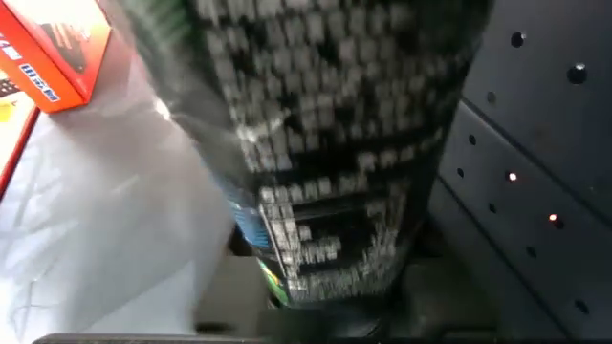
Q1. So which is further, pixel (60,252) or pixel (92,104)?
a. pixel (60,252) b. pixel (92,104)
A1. b.

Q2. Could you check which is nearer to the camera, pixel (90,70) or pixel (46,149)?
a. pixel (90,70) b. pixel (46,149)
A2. b.

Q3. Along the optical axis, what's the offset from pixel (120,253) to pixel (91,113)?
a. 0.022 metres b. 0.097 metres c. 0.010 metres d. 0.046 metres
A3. b.

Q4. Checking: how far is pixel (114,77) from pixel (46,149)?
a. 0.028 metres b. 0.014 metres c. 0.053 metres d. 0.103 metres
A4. d.

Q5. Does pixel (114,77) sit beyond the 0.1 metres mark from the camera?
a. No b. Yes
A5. b.

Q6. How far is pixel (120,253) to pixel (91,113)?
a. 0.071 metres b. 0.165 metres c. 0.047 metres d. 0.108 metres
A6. b.

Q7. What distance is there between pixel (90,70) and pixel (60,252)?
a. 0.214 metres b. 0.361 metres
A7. a.

